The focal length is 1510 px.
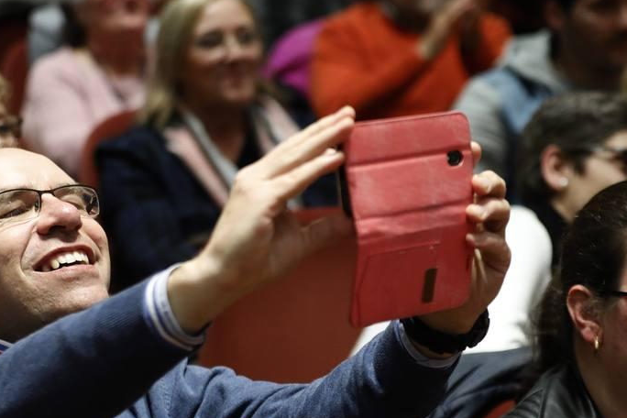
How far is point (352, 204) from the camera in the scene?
123 centimetres

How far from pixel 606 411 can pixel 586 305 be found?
4.7 inches

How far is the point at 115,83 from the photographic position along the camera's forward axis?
3552mm

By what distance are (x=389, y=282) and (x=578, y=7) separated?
2231mm

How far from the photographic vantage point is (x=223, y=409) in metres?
1.52

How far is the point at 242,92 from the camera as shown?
3.03 metres

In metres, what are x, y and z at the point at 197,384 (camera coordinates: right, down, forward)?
(-0.12, 0.18, 1.57)

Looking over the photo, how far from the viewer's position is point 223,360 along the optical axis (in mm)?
2449

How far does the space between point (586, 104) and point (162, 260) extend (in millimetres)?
783

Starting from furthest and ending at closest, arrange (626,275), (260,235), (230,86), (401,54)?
(401,54) > (230,86) > (626,275) > (260,235)

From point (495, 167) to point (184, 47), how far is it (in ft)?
2.19

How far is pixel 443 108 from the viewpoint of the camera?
3.64m

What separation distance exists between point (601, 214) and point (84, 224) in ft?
2.05

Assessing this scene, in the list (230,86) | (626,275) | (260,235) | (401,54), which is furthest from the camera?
(401,54)

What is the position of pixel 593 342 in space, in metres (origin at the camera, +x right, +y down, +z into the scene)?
(0.32, 0.15, 1.74)

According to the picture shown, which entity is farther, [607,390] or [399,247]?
[607,390]

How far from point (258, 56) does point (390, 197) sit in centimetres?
187

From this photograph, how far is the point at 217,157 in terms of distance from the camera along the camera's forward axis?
2.91 metres

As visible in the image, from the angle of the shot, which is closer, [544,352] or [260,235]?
[260,235]

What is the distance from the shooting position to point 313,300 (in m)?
2.50

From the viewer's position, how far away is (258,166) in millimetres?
1214

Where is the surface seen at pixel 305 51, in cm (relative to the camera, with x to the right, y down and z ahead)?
(-2, -40, 384)
